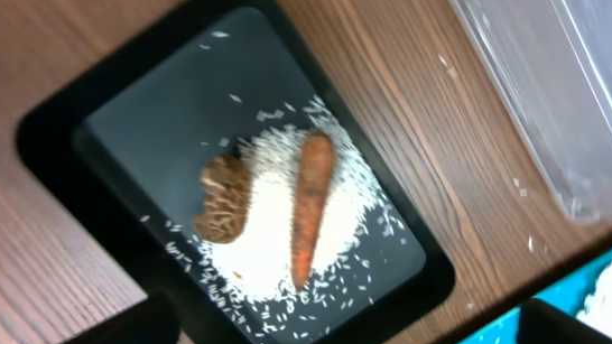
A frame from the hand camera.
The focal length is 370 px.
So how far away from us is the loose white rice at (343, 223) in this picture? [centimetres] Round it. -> The camera is 29 centimetres from the loose white rice at (343, 223).
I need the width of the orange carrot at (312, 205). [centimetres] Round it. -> roughly 2 centimetres
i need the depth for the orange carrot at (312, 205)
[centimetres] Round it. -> 26 centimetres or so.
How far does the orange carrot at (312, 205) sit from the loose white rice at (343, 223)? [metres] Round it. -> 0.04 metres
